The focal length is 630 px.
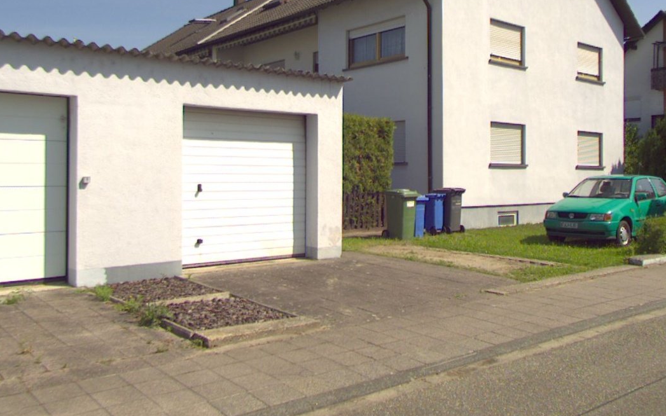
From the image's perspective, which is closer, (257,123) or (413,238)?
(257,123)

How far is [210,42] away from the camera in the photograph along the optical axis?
24.1 m

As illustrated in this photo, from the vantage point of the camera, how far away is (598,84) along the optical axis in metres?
21.3

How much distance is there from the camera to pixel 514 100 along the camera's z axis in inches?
715

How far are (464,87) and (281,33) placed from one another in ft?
31.2

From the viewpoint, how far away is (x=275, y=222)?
999cm

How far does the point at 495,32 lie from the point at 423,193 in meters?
6.15

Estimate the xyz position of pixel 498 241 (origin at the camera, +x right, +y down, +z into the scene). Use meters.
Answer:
(3.41, 0.65, 13.12)

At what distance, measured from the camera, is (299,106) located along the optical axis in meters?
9.81

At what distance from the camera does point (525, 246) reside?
39.0 ft

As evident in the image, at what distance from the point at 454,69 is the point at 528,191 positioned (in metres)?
4.63

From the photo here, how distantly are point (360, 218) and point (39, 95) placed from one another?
8.88 meters

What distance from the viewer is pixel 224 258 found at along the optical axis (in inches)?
371

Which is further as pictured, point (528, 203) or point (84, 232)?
point (528, 203)

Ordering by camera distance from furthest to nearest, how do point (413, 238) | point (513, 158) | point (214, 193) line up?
1. point (513, 158)
2. point (413, 238)
3. point (214, 193)

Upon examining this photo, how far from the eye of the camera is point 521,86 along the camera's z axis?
18367mm

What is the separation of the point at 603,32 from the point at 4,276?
2027 cm

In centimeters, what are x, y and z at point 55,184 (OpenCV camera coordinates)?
(-346, -28, 784)

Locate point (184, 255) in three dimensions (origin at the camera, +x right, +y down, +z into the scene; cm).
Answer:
(-211, 64, 901)

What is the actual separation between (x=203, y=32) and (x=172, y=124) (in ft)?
65.4

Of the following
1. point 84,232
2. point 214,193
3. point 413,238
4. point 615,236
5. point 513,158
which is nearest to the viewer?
point 84,232

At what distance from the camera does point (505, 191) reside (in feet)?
59.1

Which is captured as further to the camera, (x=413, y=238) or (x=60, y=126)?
(x=413, y=238)
